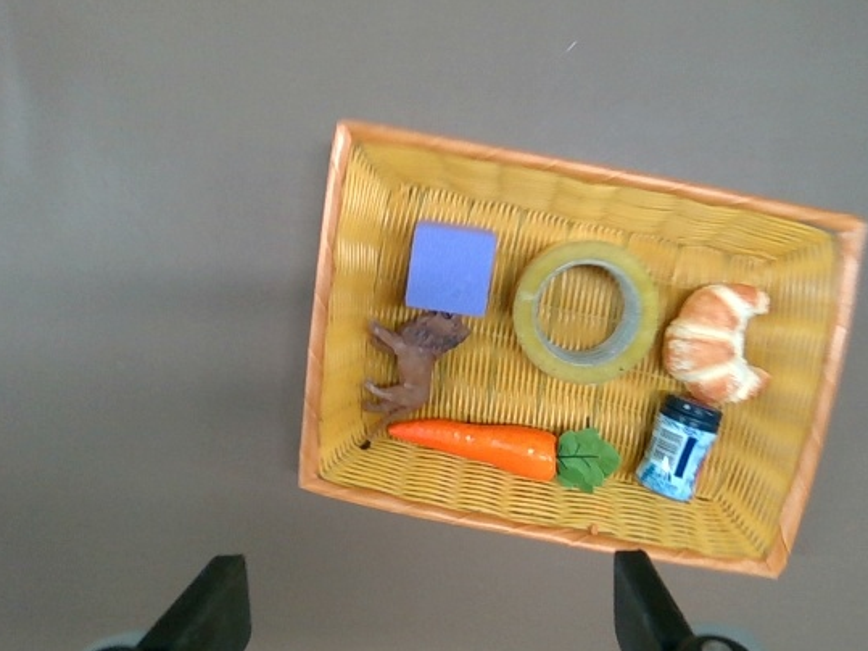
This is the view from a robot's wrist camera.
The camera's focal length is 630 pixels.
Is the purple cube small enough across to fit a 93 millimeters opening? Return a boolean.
true

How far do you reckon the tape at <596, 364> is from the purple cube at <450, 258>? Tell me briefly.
Close to 140 millimeters.

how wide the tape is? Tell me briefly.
The tape: about 113 millimeters.

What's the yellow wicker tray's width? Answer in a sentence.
It's about 392 millimeters across.

